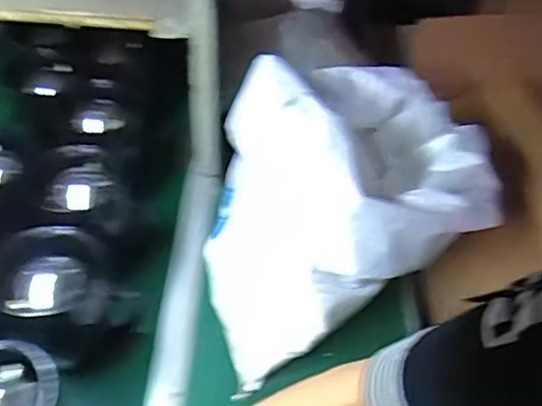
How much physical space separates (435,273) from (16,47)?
79.8 centimetres

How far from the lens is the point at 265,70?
29.91 inches

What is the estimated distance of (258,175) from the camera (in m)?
0.793

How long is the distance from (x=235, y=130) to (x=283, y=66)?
0.108 meters

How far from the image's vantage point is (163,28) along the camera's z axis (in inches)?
33.24

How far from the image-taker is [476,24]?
3.377ft

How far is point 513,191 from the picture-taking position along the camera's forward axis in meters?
0.966

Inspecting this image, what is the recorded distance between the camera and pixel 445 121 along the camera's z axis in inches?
35.95

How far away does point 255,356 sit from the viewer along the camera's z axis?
0.798 meters

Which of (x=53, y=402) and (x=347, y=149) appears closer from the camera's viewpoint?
(x=53, y=402)

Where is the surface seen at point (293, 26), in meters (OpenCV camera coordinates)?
(0.044, -0.354, 1.177)

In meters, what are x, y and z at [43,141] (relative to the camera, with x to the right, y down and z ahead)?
(-0.346, -0.094, 0.894)

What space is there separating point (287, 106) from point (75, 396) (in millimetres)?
466

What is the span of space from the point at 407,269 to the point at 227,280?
0.826ft

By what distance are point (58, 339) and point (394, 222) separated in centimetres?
46.5

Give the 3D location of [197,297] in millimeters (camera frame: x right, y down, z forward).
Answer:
(-113, 145, 903)

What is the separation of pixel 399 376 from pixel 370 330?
491 mm

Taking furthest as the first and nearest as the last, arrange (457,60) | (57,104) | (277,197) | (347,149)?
(457,60)
(57,104)
(277,197)
(347,149)

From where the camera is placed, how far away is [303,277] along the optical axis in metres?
0.803

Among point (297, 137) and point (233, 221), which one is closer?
point (297, 137)

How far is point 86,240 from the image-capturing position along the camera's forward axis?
746 millimetres

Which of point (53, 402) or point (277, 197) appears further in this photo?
point (277, 197)

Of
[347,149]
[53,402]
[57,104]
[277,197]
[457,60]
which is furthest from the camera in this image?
[457,60]
